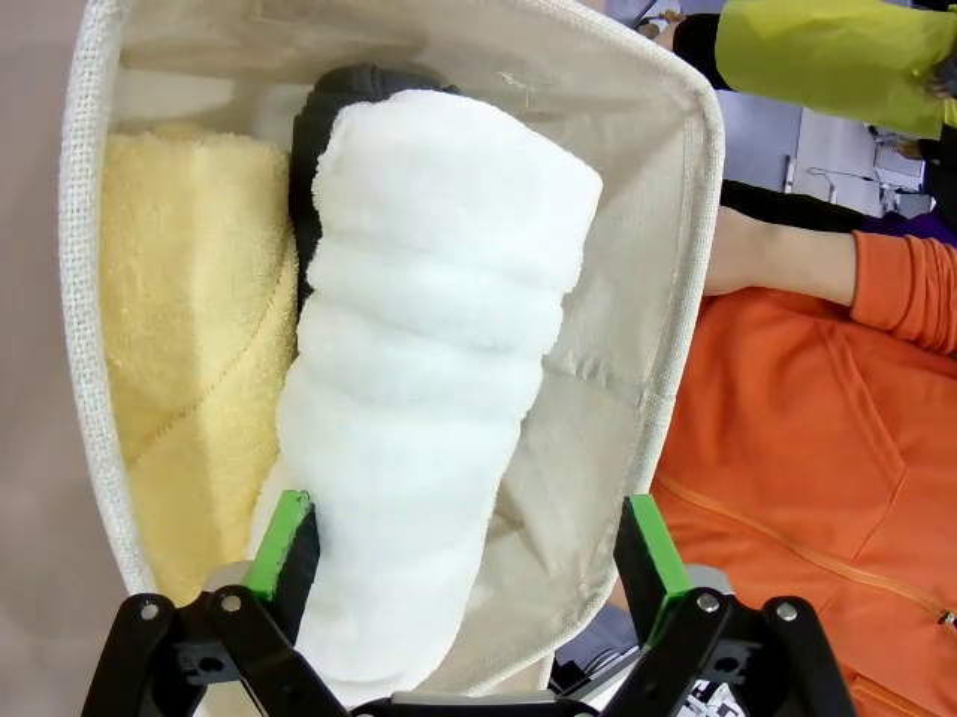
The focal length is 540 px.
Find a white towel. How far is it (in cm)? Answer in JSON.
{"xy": [434, 344], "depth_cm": 13.9}
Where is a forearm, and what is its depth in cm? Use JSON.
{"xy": [766, 248], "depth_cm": 46.0}
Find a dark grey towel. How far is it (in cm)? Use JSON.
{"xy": [335, 90], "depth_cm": 17.8}
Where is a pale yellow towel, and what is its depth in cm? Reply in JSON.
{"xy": [195, 344], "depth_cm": 15.8}
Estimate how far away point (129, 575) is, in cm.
10.7
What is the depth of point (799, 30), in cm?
99.2
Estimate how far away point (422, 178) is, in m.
0.124
